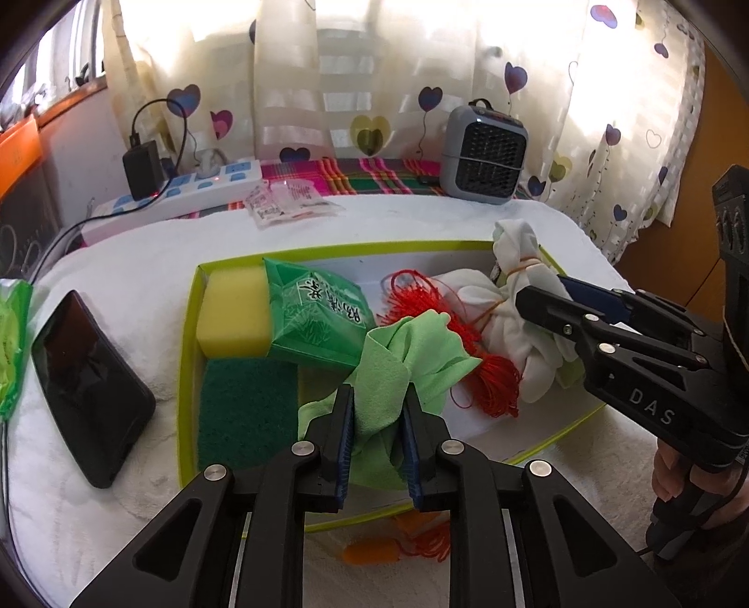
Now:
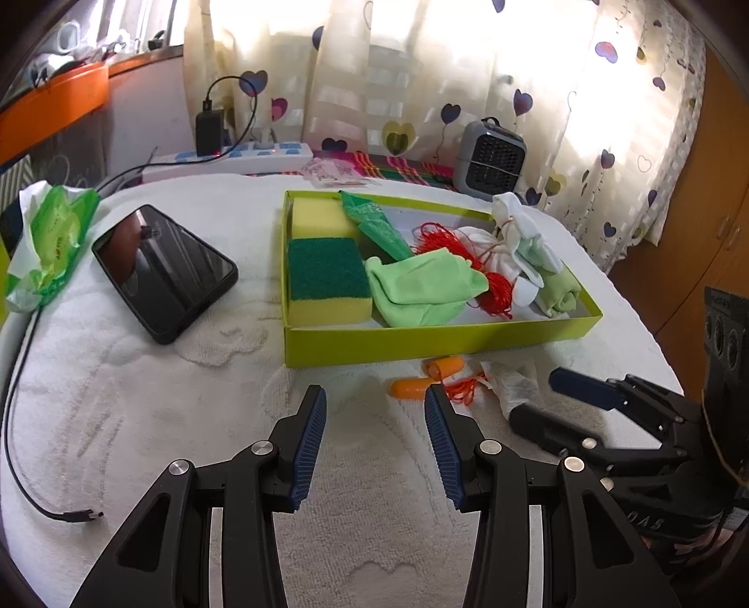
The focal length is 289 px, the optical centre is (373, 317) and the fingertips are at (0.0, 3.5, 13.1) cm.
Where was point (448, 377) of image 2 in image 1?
[416, 531]
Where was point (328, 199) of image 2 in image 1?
[255, 269]
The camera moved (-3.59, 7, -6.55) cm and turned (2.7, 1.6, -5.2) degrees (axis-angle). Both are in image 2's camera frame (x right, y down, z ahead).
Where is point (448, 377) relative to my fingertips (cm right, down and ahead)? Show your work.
Match in image 1: (416, 531)
Lens distortion: too large to triangulate
Depth ≈ 17.3 cm
Right of the camera ≈ 4.6 cm
Down from the camera ≈ 3.7 cm
From the fingertips = (right, down, depth) - fingertips = (4.6, 3.7, 17.3) - (0.0, 3.5, 13.1) = (4.6, 0.2, 4.2) cm
Is that point where the fingertips would close? no
